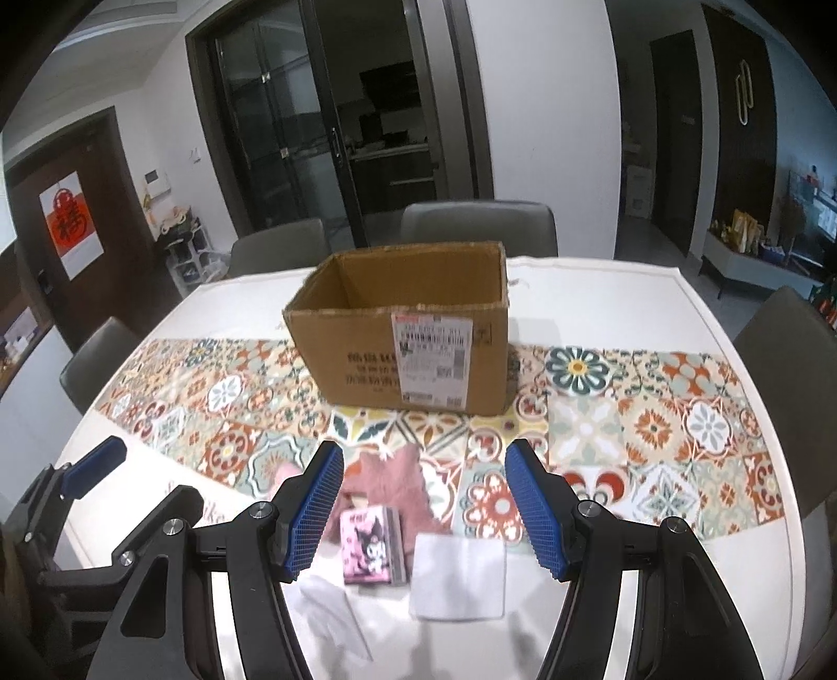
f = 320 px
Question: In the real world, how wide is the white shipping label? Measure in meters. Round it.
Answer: roughly 0.07 meters

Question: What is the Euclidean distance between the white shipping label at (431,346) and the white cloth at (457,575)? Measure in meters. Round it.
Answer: roughly 0.21 meters

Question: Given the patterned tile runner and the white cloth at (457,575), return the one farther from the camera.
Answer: the patterned tile runner

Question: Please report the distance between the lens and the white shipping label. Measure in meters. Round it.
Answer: roughly 0.30 meters

